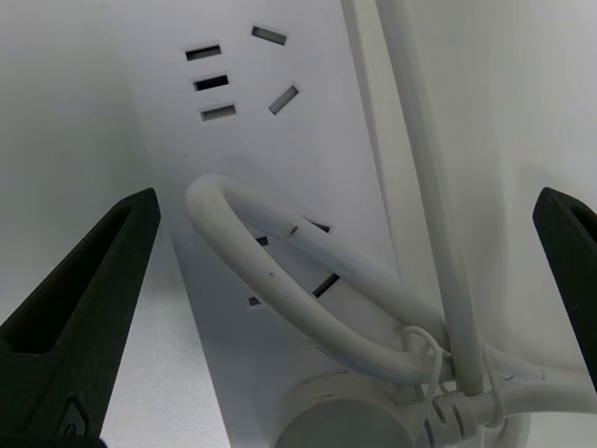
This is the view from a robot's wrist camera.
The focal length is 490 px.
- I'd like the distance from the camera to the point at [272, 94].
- 0.111 meters.
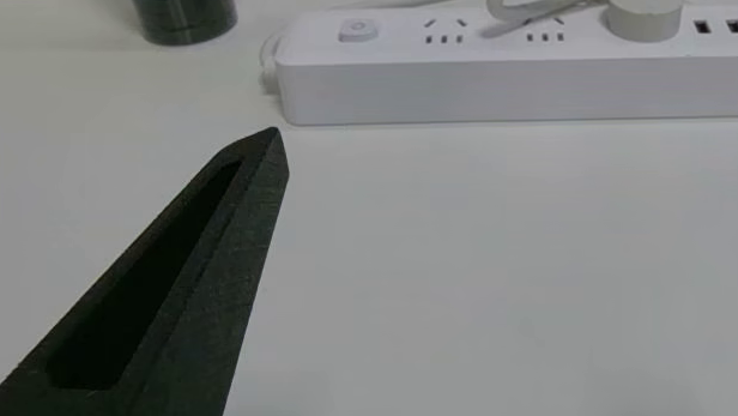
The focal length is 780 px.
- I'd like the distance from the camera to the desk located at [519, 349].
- 0.237 meters.
